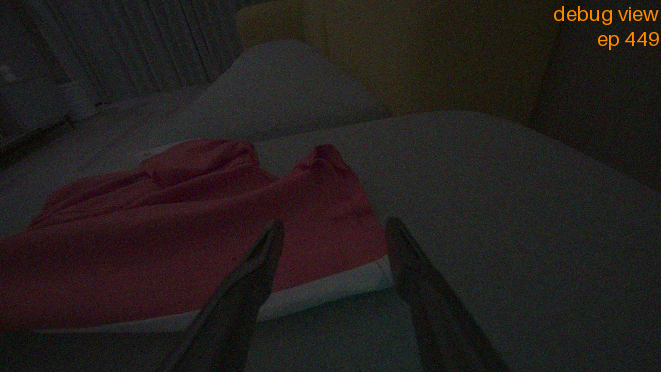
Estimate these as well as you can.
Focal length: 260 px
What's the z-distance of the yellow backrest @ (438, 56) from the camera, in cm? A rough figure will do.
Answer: 47 cm.
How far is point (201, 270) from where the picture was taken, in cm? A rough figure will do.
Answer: 17 cm.
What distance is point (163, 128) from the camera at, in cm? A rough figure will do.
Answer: 184 cm.
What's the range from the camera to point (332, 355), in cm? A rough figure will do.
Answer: 14 cm.
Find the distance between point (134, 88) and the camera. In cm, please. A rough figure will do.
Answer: 304 cm.
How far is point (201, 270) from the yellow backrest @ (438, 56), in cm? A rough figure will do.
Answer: 53 cm.
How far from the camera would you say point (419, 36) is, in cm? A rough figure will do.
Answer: 47 cm.
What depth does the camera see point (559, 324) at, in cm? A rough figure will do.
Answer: 14 cm.
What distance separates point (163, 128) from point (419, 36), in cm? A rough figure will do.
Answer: 197 cm.
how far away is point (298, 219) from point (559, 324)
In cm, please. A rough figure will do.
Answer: 18 cm.
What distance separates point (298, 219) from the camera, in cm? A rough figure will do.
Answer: 21 cm.
